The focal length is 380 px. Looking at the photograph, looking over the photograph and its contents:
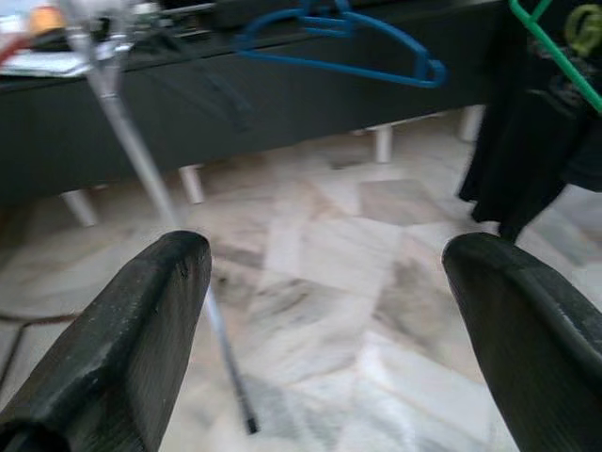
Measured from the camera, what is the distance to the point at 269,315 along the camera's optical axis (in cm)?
103.3

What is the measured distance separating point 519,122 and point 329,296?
63.0cm

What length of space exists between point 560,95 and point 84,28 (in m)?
0.876

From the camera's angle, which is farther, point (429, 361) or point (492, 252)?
point (429, 361)

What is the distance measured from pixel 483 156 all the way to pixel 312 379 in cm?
73.2

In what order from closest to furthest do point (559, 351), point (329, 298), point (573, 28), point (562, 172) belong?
point (559, 351), point (573, 28), point (562, 172), point (329, 298)

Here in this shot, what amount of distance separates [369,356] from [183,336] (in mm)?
913

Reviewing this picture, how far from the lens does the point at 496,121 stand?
94.8 centimetres

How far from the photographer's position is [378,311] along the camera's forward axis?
3.339 feet

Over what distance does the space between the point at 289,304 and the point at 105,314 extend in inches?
39.83

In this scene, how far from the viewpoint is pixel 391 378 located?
2.918 feet

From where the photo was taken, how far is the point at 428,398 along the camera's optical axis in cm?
85.3

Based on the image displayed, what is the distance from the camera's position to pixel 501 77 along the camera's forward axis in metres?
0.884

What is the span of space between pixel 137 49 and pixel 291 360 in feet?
3.017

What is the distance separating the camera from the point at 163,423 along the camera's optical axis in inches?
2.88

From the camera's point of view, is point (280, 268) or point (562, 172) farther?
point (280, 268)

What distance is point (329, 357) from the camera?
93.5 cm

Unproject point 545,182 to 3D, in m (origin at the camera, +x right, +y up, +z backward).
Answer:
(0.565, 0.102, -0.905)

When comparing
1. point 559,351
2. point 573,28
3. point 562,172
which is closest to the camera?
point 559,351

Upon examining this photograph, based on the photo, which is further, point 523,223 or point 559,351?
point 523,223

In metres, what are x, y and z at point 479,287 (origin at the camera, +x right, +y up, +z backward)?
(0.039, -0.014, -0.085)

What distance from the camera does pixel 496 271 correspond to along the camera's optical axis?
0.078 metres

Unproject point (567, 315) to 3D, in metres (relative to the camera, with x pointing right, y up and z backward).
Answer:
(0.043, -0.015, -0.063)
